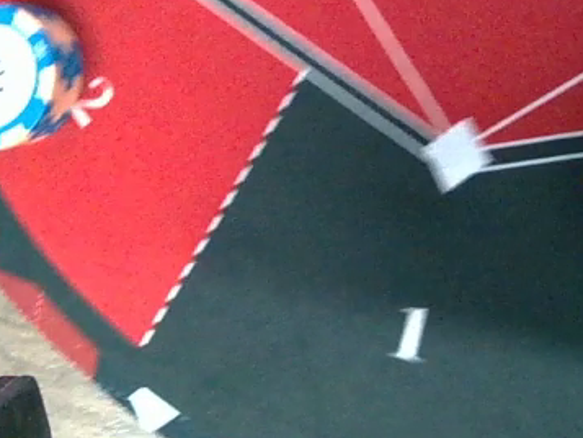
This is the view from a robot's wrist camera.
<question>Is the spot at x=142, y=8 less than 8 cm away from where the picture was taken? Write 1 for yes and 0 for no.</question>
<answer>0</answer>
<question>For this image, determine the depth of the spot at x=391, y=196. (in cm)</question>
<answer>15.8 cm, roughly.</answer>
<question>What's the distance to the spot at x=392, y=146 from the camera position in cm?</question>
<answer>15.8 cm or so.</answer>
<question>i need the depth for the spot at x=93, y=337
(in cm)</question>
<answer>I'd say 18.7 cm.</answer>
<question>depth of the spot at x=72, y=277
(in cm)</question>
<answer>Roughly 18.9 cm.</answer>
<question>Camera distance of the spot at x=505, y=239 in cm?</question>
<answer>It's about 15.0 cm away.</answer>
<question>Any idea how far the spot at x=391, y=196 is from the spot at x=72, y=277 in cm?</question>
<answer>My estimate is 9.6 cm.</answer>
